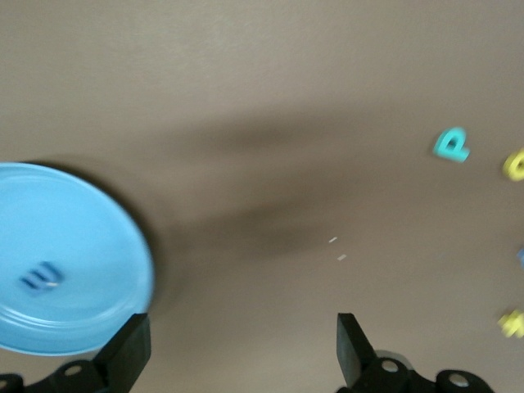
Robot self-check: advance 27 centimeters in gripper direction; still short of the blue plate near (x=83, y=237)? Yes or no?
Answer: No
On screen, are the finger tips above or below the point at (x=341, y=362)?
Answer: Above
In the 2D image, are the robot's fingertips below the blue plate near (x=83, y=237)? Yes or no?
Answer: Yes
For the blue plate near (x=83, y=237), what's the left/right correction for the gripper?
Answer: Left by 15.9 centimeters
